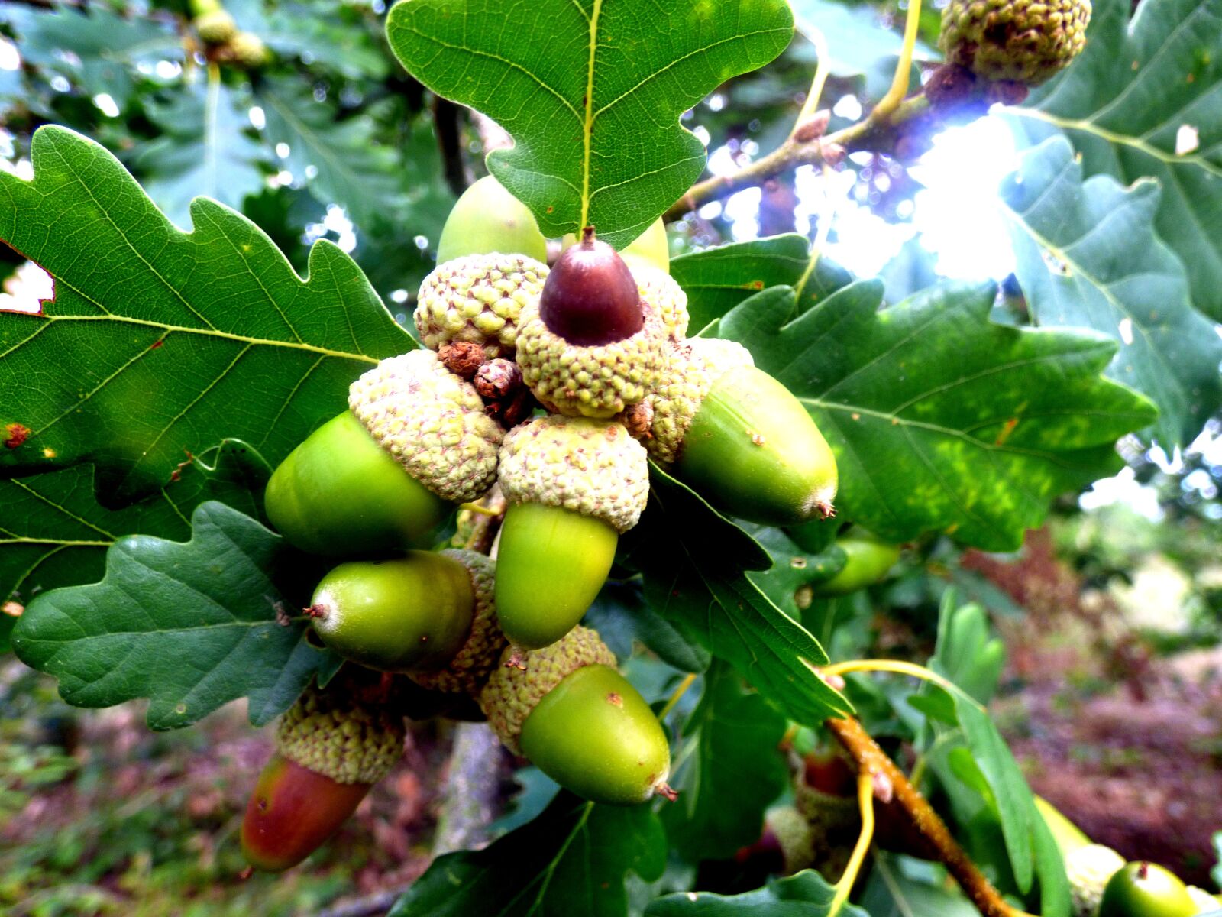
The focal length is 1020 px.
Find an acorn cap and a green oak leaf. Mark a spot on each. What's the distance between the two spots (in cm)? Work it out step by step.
Acorn cap: pixel (429, 423), depth ≈ 11.2 cm
Green oak leaf: pixel (945, 405), depth ≈ 14.9 cm
Difference in the image plane ≈ 6.9 cm
Depth difference = 14.9 - 11.2 = 3.7 cm
Distance = √(difference in the image plane² + depth difference²) = √(6.9² + 3.7²) = 7.8 cm
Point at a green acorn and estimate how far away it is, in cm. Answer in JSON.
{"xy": [376, 460], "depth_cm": 11.2}
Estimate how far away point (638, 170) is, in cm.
12.2
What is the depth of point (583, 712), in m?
0.123
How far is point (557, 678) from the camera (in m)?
0.127
